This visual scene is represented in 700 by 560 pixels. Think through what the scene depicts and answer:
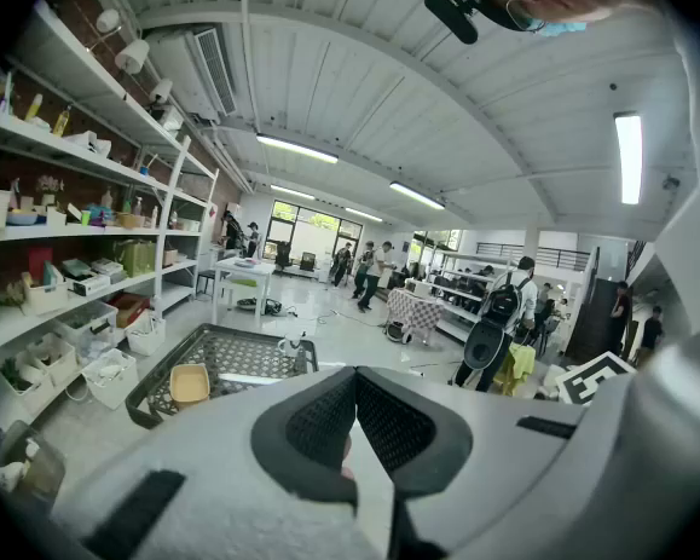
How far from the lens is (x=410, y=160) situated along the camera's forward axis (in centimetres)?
244.6

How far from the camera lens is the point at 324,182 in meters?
4.149

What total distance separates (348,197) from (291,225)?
1.692 m

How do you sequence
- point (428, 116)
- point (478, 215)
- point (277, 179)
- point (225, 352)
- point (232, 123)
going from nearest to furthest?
point (225, 352)
point (428, 116)
point (232, 123)
point (478, 215)
point (277, 179)

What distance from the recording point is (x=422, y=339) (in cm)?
294.9

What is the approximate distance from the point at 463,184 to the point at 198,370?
3741 millimetres

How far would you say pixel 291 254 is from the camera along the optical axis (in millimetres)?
4867

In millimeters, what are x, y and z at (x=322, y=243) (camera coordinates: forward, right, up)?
(4937, -766, 999)

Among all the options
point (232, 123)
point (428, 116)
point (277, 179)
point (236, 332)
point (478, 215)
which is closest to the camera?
point (236, 332)

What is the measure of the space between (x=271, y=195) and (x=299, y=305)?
3.409 meters

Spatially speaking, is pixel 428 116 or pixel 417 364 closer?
pixel 428 116

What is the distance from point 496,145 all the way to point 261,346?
9.487 feet

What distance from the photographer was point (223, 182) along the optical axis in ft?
11.577

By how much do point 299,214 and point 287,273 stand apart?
5.680 ft

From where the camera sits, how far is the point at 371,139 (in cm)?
219.0

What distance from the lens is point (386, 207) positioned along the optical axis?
4670 mm

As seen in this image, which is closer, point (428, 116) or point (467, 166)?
point (428, 116)

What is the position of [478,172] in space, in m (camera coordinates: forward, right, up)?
(2.124, 1.880, 1.582)

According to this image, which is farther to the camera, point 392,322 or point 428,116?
point 392,322

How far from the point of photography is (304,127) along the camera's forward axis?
2154mm

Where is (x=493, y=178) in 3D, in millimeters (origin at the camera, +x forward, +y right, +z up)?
(2096, 2148, 1518)

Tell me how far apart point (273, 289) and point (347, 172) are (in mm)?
2903

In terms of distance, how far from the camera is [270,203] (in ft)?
15.662
